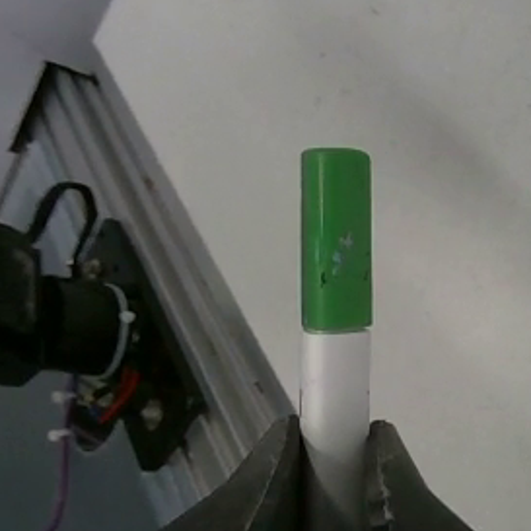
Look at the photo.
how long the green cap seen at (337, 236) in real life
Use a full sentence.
Measured end to end, the green cap seen at (337, 236) is approximately 1.2 inches.
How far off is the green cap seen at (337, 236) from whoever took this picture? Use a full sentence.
The distance from the camera to the green cap seen at (337, 236) comes out to 5.0 inches.
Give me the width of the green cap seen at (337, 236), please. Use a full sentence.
The physical width of the green cap seen at (337, 236) comes out to 0.5 inches.
